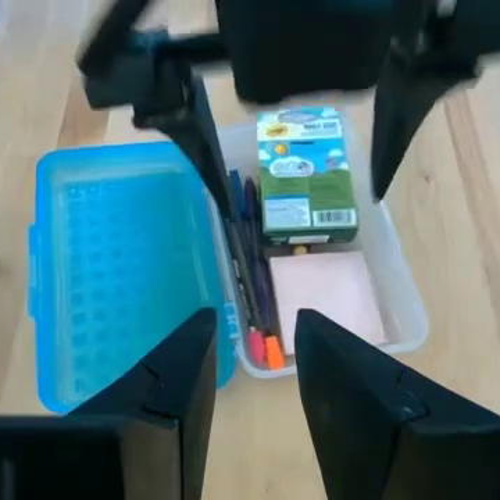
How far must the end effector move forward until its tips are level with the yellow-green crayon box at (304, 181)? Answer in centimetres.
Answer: 25.8 centimetres
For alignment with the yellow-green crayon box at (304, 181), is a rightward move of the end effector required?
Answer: yes
